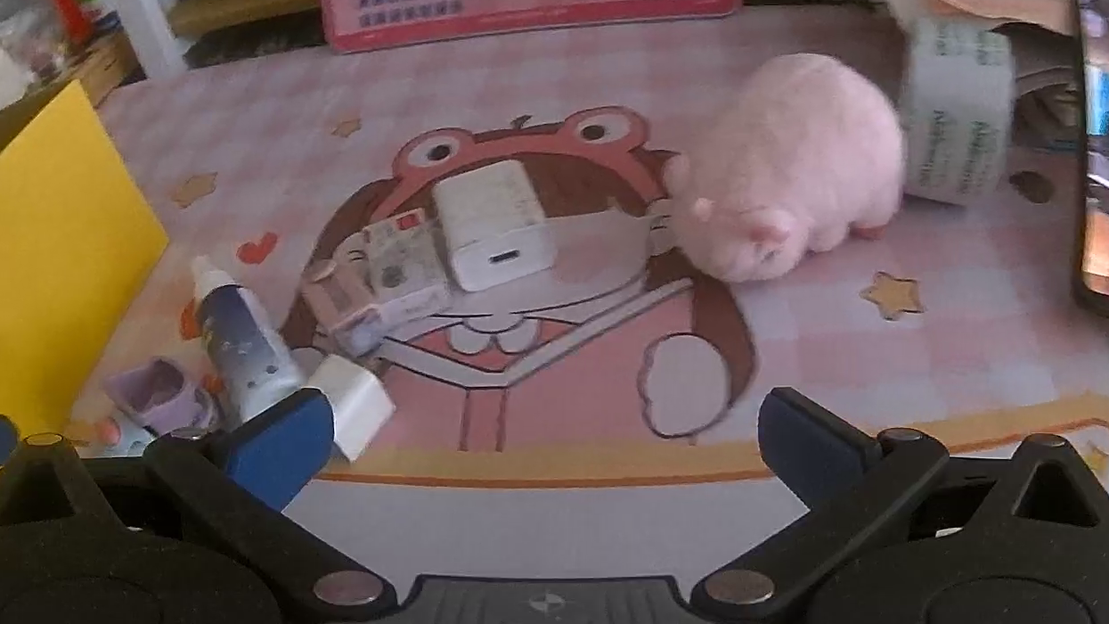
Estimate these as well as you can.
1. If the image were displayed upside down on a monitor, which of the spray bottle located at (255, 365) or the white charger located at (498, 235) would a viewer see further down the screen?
The white charger.
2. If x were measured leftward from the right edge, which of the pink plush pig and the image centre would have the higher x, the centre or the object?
The centre.
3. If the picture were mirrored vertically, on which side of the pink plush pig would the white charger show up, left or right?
Left.
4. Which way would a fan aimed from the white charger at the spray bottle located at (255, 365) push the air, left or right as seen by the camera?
Left.
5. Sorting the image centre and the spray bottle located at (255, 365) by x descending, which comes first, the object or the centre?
The centre.
